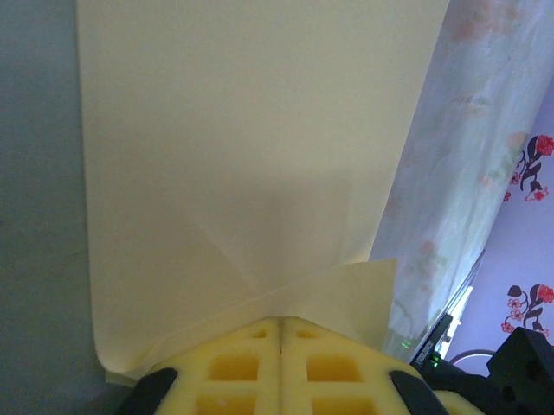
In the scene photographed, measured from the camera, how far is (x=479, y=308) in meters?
0.63

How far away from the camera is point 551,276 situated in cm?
53.7

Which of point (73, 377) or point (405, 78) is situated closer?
point (73, 377)

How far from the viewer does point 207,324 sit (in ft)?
0.24

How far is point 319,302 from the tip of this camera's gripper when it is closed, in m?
0.02

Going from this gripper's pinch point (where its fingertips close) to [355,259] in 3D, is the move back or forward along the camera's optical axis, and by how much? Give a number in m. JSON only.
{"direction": "forward", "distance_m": 0.029}

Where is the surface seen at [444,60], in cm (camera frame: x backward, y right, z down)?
(-12.7, 6.3, -5.5)

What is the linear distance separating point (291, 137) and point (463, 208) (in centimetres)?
24.8

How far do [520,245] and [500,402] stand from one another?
552mm

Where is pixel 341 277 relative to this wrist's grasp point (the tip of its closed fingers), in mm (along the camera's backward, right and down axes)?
(-19, 21, -6)

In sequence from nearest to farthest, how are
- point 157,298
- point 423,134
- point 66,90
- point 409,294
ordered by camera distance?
point 66,90 → point 157,298 → point 423,134 → point 409,294

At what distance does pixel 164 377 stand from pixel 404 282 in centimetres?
17.1

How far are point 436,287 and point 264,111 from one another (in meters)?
0.29

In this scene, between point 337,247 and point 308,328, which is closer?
point 308,328

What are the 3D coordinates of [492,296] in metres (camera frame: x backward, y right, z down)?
(-0.605, 0.388, 0.160)

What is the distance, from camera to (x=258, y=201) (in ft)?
0.23

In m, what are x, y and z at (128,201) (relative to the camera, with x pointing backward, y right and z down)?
(-0.049, -0.022, -0.001)

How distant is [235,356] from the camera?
0.07 metres

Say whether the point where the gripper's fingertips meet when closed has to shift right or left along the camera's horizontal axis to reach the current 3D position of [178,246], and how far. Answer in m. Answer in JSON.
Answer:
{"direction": "left", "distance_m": 0.018}

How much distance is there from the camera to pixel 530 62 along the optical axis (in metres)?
0.28

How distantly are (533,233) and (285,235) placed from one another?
24.19 inches

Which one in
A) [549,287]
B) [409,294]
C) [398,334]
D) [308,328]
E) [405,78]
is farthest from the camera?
[549,287]

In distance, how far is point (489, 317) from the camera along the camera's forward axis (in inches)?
24.34

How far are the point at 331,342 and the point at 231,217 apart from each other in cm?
3.6

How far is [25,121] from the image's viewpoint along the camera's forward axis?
3.7 cm

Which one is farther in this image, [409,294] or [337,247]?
[409,294]

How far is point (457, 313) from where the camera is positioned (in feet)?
1.84
